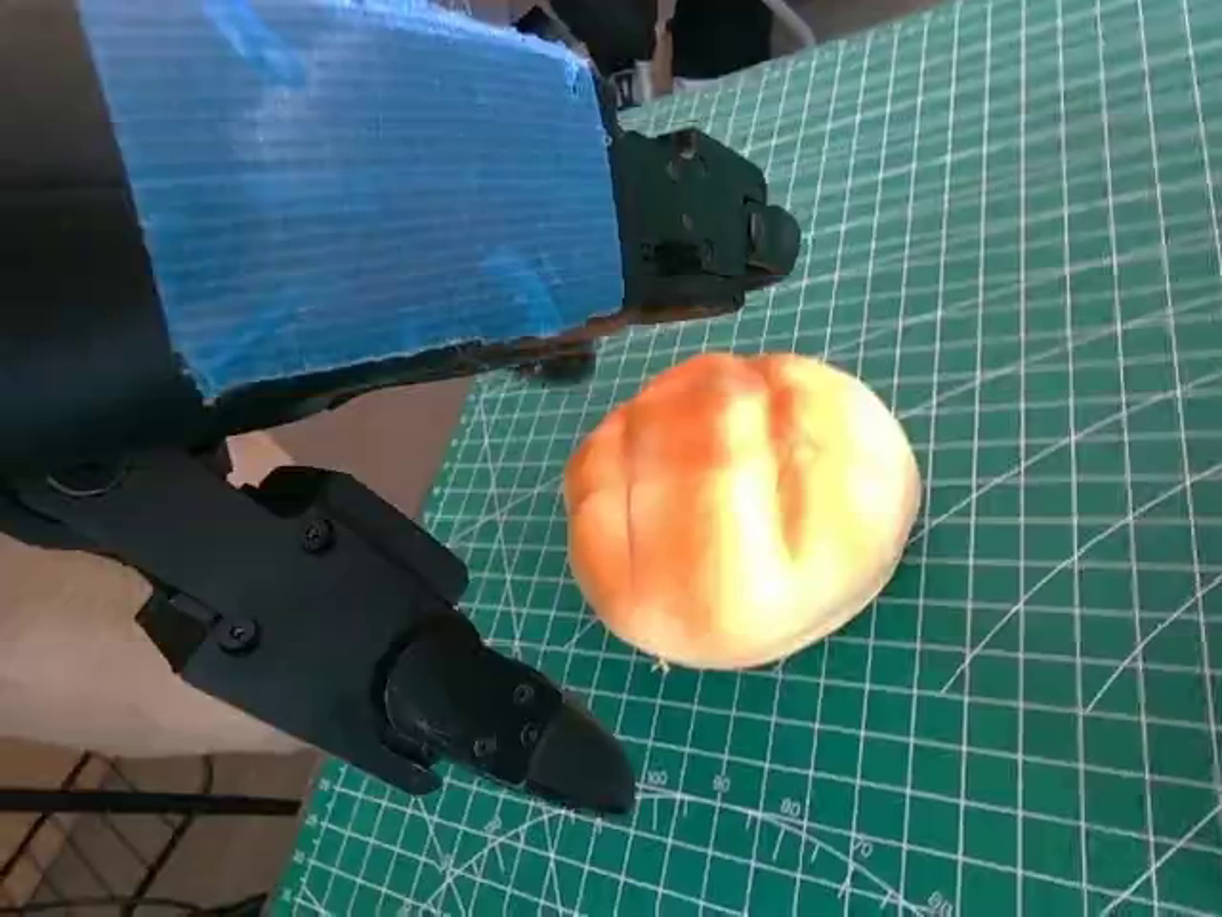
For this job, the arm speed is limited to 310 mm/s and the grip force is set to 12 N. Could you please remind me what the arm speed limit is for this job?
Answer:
310 mm/s
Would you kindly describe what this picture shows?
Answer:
A black robotic gripper with blue covering on it is held near a bread-like item on a green mat marked with white grid lines.
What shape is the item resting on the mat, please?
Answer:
Rounded, with grooves on top
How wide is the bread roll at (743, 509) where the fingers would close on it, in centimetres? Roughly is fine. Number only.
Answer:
8
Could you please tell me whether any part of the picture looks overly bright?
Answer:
Yes, the right side of the bread-like item looks washed out by bright light.
